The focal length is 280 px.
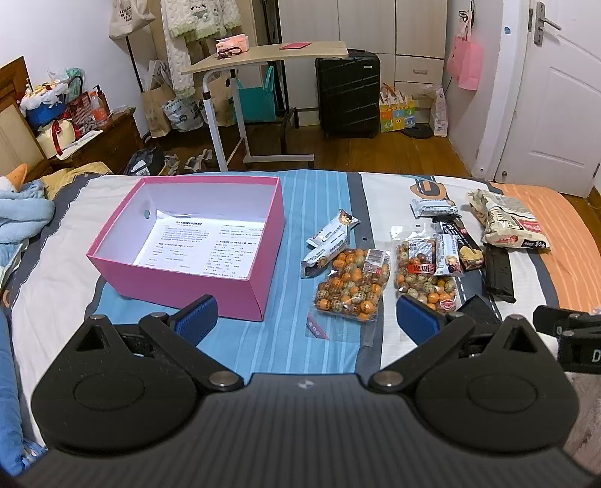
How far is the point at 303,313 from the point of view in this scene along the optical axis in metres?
0.389

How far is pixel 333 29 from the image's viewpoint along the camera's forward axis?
133.5 centimetres

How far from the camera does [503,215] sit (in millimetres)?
414

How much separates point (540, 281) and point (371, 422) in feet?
1.673

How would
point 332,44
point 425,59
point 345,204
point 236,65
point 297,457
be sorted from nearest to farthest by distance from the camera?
point 297,457 < point 345,204 < point 236,65 < point 332,44 < point 425,59

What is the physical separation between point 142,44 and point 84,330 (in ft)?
6.928

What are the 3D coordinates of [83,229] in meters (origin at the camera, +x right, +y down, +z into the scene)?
(-0.590, -0.005, 0.578)

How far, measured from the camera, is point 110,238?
0.404 m

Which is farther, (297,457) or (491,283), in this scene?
(491,283)

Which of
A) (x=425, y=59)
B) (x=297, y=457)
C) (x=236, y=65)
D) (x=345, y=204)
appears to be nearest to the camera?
(x=297, y=457)

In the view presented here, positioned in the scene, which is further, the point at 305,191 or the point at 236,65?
the point at 236,65

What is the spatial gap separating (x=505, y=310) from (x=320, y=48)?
3.264ft

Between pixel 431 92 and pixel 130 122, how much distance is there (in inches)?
69.39

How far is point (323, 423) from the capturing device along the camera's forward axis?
0.046 m

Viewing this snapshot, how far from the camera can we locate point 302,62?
148.3cm

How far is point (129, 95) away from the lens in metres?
1.407

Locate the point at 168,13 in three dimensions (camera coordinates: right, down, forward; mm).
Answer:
(-640, -1030, 899)

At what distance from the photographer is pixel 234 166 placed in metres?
1.388

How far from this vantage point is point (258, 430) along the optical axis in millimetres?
44

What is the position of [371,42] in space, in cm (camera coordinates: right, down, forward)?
(40.6, -115.1, 138.6)

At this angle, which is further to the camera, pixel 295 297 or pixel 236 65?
pixel 236 65

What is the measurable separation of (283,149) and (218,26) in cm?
82.0

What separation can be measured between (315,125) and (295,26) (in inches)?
27.46
